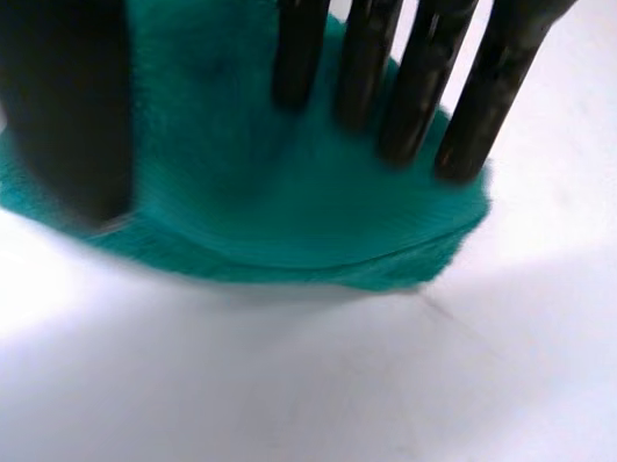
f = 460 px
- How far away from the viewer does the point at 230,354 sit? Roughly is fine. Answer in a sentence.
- The distance between the lens and the point at 230,354 is 8 in.
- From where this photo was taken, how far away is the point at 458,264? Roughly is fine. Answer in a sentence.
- In camera coordinates, the point at 458,264 has a depth of 11 in.
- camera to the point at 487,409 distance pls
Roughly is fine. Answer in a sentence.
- Measured from the camera, the point at 487,409 is 10 in away.
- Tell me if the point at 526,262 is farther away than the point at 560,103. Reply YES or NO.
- NO.
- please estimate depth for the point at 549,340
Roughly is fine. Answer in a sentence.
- The range from the camera to the point at 549,340 is 11 in.
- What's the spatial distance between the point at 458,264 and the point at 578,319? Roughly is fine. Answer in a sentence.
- The point at 578,319 lies at a distance from the point at 458,264 of about 4 in.
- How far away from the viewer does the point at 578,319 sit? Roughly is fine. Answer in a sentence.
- The camera is separated from the point at 578,319 by 12 in.
